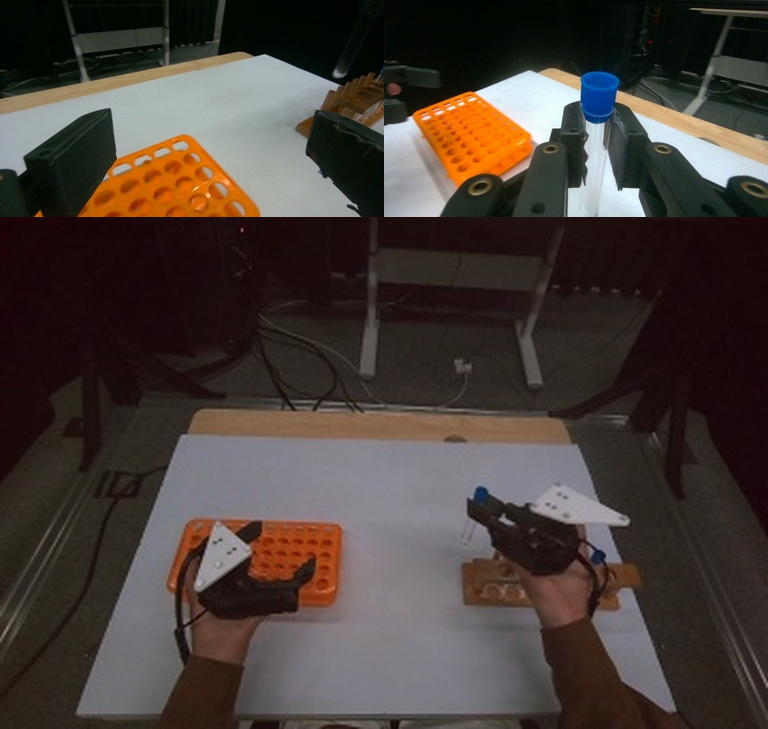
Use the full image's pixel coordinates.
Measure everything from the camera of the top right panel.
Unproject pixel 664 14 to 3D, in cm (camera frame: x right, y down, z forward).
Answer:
(82.6, -87.0, 182.2)

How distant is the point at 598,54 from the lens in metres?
1.604

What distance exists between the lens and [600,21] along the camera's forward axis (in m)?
1.459

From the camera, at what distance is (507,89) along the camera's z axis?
1.856 ft

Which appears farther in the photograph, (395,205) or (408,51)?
(408,51)

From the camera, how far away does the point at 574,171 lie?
0.081m

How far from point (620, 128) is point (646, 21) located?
2.111m

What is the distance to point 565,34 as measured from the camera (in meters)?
1.609

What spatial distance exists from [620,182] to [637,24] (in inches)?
79.82

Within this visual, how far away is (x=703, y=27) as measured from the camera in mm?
1726

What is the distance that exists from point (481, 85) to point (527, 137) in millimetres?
980

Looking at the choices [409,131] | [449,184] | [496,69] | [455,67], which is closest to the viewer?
[449,184]

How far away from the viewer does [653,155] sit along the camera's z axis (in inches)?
2.55

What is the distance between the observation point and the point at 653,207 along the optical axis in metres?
0.066

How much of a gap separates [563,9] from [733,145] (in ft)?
4.800

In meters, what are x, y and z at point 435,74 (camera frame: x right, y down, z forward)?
(-0.200, -0.048, 0.278)
